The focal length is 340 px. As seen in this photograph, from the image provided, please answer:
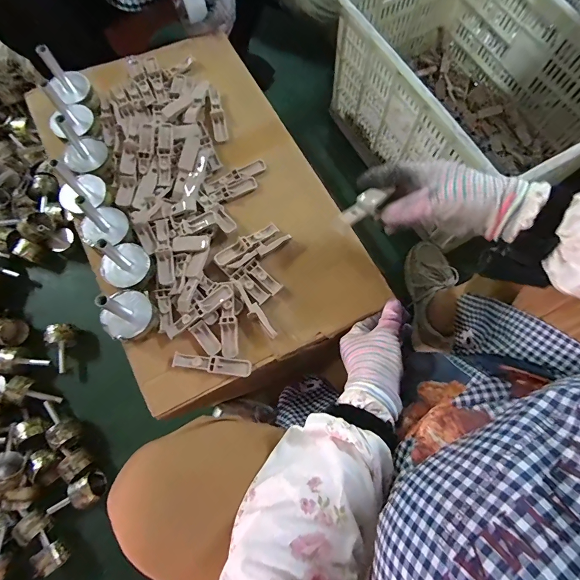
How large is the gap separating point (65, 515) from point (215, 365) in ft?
2.27

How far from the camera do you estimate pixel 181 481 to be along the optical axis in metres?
0.34

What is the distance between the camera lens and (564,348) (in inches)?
16.12

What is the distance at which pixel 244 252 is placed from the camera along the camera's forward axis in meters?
0.48

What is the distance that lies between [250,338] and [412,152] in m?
0.54

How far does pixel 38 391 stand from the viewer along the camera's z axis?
773mm

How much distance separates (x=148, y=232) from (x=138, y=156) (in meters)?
0.13

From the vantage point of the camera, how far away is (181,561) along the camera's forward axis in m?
0.33

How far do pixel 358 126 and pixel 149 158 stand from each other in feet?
1.86

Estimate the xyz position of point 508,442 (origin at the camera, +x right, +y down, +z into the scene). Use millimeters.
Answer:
(138, 96, 217)

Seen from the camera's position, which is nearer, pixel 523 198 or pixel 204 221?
pixel 523 198

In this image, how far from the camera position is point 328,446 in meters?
0.34

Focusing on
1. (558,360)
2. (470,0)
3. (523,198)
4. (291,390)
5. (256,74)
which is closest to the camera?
(523,198)

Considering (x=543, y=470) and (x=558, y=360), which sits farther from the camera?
(x=558, y=360)

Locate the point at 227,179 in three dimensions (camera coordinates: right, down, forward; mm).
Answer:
(-96, -168, 524)

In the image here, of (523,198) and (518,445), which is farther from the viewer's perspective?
(523,198)

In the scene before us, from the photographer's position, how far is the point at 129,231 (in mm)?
485

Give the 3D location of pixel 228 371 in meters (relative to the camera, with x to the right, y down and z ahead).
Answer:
(-0.079, 0.104, 0.443)

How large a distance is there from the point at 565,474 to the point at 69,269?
1049 mm

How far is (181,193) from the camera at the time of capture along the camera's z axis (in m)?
0.52

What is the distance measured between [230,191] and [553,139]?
0.79 m

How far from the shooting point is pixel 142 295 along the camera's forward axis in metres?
0.44

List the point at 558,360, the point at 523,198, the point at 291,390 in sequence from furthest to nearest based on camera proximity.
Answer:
1. the point at 291,390
2. the point at 558,360
3. the point at 523,198
